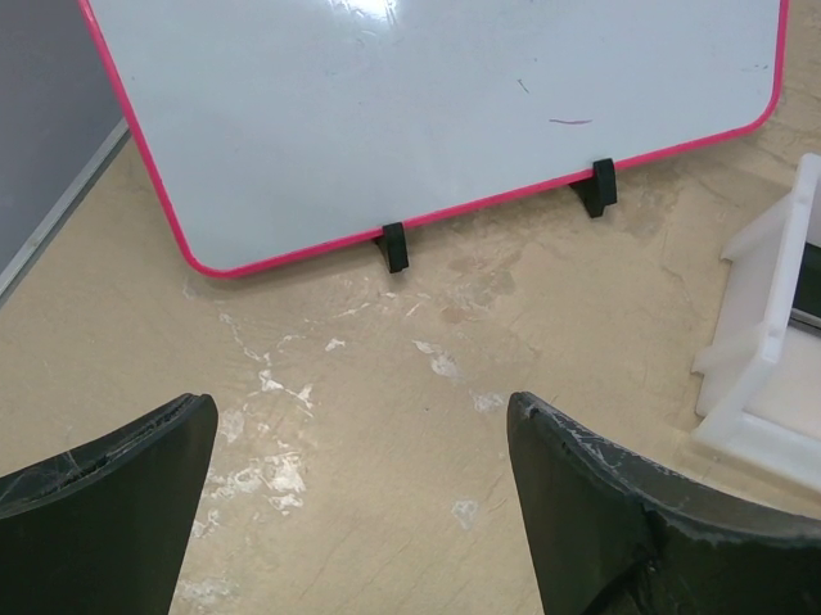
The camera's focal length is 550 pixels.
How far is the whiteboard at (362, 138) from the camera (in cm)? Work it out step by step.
Real span ≈ 38.9 cm
Edge pixels: (134, 138), (727, 138)
Span in the image = 727 - 134 = 593 px
Depth = focal length × real span / span in the image = 550 × 38.9 / 593 = 36.1 cm
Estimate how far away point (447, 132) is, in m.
0.347
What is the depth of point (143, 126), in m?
0.314
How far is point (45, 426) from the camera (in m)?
0.347
